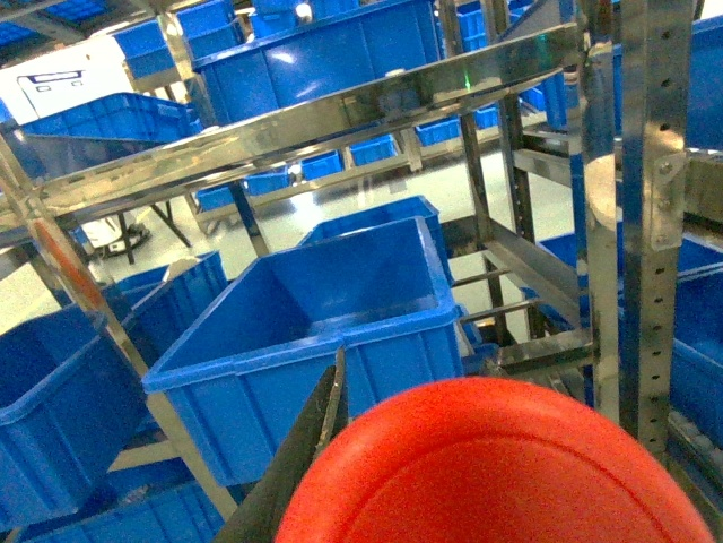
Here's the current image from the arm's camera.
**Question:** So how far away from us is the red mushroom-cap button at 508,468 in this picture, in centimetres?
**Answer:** Approx. 7.2 cm

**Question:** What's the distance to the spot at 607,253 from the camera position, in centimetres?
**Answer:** Approx. 58.1 cm

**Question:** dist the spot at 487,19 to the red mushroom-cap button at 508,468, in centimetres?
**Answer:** Approx. 113.7 cm

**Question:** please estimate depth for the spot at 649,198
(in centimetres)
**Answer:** Approx. 57.3 cm

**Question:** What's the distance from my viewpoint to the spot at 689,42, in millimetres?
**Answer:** Approx. 492 mm

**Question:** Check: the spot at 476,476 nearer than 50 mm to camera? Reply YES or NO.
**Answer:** NO

